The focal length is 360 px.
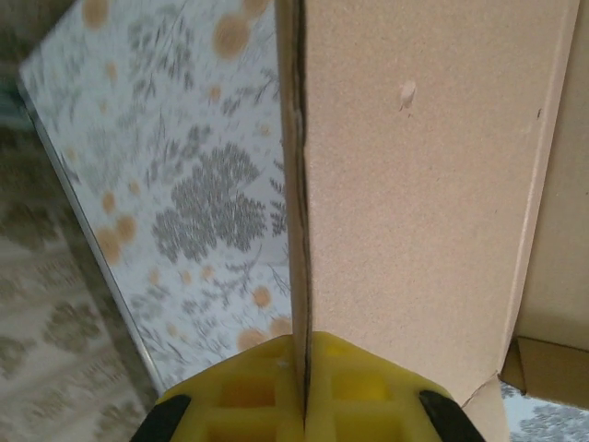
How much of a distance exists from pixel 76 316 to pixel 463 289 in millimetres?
465

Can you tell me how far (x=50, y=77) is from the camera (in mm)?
439

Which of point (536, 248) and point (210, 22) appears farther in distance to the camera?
point (210, 22)

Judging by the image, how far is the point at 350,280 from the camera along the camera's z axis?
12.2 cm

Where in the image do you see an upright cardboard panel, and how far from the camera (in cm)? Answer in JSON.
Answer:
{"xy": [415, 184], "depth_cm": 13.7}

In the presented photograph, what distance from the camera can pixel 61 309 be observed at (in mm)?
447

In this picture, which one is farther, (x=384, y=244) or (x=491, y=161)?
(x=491, y=161)

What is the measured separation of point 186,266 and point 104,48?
260 millimetres

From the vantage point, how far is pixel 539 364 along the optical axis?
0.243 meters

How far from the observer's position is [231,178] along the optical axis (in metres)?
0.356

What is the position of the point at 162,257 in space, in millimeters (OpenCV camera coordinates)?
(-148, 41, 404)

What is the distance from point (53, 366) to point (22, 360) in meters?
0.032

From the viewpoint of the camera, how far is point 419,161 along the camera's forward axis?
136 millimetres

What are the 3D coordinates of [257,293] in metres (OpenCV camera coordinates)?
(-0.037, 0.073, 0.361)

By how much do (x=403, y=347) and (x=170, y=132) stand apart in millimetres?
320

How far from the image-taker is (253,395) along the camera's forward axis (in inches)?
2.85

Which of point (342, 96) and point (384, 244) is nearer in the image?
point (342, 96)

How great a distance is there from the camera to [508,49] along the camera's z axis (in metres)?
0.162
